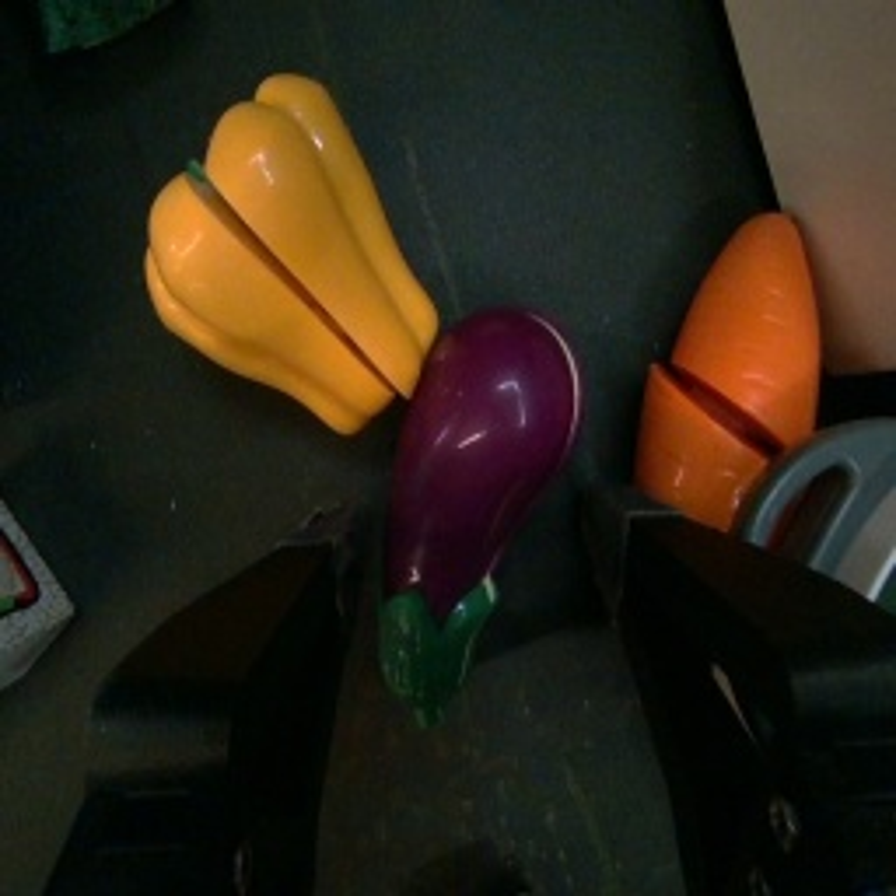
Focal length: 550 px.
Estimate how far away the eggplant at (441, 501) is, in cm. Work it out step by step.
Actual size ~ 3.0 cm
Edges: (393, 479), (514, 535)
Size in pixels = sqrt((514 - 393)**2 + (535 - 479)**2) = 133 px
Distance from the camera = focal length * actual size / size in pixels = 550 * 3.0 / 133 = 12.4 cm
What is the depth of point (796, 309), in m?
0.129
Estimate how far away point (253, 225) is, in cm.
10.5
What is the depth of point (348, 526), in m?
0.124
